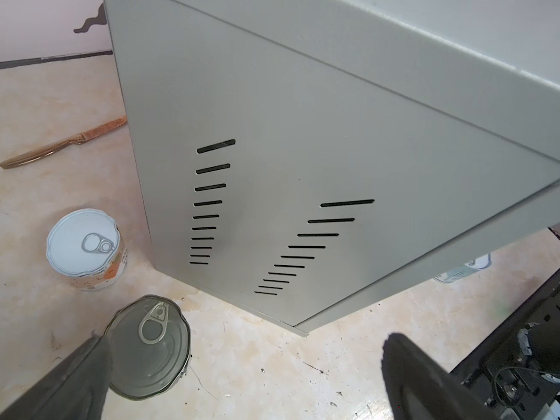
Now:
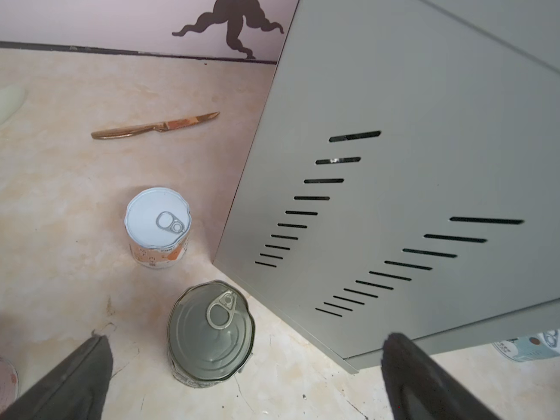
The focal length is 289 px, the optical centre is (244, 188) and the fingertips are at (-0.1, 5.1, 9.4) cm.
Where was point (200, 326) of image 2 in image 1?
[136, 345]
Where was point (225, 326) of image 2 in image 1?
[160, 339]
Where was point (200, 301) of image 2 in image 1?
[131, 321]
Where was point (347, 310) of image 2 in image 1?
[279, 289]
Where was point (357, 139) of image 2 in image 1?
[219, 148]
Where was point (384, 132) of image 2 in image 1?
[238, 139]
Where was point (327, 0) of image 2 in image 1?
[133, 24]
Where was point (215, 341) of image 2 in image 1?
[152, 356]
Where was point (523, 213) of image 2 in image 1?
[371, 194]
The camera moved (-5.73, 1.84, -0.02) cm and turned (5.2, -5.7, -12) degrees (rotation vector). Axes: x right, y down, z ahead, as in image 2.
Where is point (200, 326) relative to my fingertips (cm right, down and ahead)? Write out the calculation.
Match in image 1: (136, 345)
Lens distortion: small
Corrected for the turn = (136, 345) rotated by (-5.2, 5.7, 12) degrees = (130, 350)
Parallax in x = 130 - 200 = -70 px
Pixels from centre = 130 - 244 = -114 px
Depth = (focal length * move right - pixels from centre * move ahead) / parallax = (289 * (-5.73) - (-114) * (-0.02)) / (-70) = (-1655.97 - 2.28) / (-70) = -1658.25 / (-70) = 23.7 cm
Right of the camera: about -3.5 cm
Down from the camera: about 10.6 cm
From the fingertips = (right, down, depth) - fingertips = (-3.5, 10.6, 23.7) - (-0.1, 5.1, 9.4) = (-3.4, 5.5, 14.3) cm
Between the fingers? no
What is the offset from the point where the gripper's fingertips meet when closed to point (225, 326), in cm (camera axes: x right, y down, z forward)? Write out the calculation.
Match in image 1: (160, 339)
Lens distortion: small
Corrected for the turn = (160, 339) rotated by (-5.2, 5.7, 12) degrees = (154, 350)
Parallax in x = 154 - 225 = -71 px
Pixels from centre = 154 - 244 = -90 px
Depth = (focal length * move right - pixels from centre * move ahead) / parallax = (289 * (-5.73) - (-90) * (-0.02)) / (-71) = (-1655.97 - 1.8) / (-71) = -1657.77 / (-71) = 23.3 cm
Right of the camera: about -1.5 cm
Down from the camera: about 10.5 cm
From the fingertips = (right, down, depth) - fingertips = (-1.5, 10.5, 23.3) - (-0.1, 5.1, 9.4) = (-1.4, 5.4, 13.9) cm
Between the fingers? no
